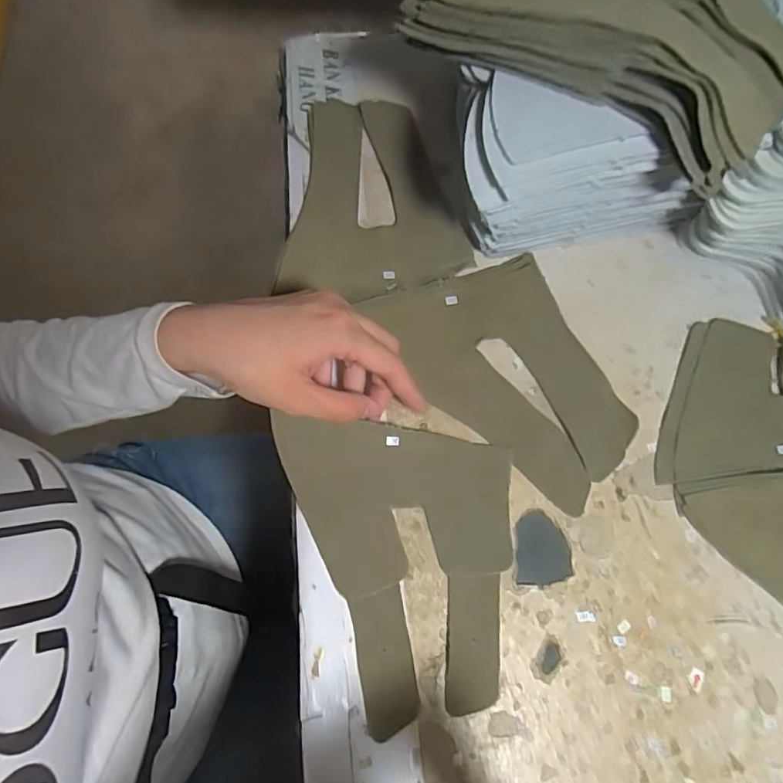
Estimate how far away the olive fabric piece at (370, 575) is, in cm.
31.0
